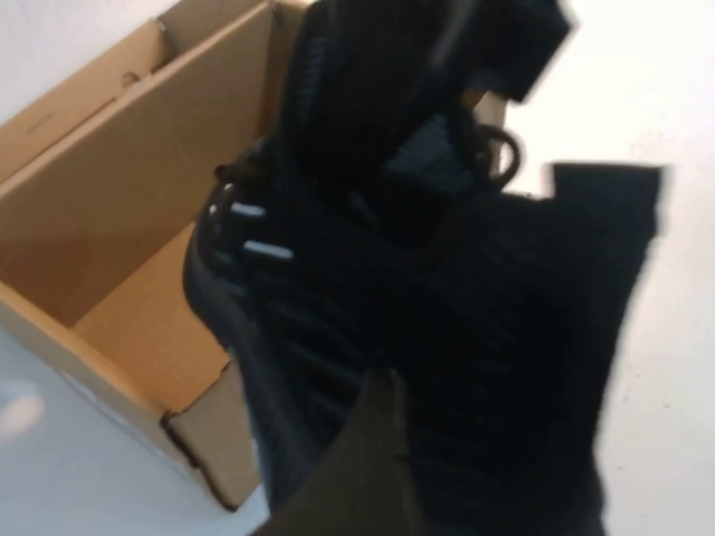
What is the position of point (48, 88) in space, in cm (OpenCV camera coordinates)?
(-31.5, -20.1, 70.6)

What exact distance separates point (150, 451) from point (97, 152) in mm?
209

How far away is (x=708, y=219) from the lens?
511 mm

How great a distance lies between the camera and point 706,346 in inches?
17.62

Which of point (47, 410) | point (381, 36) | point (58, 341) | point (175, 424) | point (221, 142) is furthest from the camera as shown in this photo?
point (221, 142)

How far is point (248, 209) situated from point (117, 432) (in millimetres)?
297

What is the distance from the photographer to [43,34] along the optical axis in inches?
26.54

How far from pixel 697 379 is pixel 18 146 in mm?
592

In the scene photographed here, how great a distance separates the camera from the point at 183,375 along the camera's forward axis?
1.581ft

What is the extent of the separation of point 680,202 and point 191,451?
405 millimetres

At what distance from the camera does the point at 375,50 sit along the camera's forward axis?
0.172 m

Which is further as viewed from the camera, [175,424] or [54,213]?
[54,213]

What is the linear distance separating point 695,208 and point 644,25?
0.244 metres

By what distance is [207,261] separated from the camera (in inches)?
9.58

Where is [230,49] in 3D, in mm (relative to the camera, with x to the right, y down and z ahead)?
(-96, -182, 532)

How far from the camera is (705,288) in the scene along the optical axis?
0.474 metres

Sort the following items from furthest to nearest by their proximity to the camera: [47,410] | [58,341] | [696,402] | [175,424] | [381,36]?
1. [47,410]
2. [696,402]
3. [58,341]
4. [175,424]
5. [381,36]

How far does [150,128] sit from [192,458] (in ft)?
0.859

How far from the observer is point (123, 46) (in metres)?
0.677

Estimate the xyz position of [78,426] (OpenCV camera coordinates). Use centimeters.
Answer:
(-19.0, 9.9, 47.3)

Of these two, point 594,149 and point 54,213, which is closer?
point 54,213

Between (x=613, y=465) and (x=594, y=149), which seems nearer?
(x=613, y=465)

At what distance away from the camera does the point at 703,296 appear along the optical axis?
1.545 feet
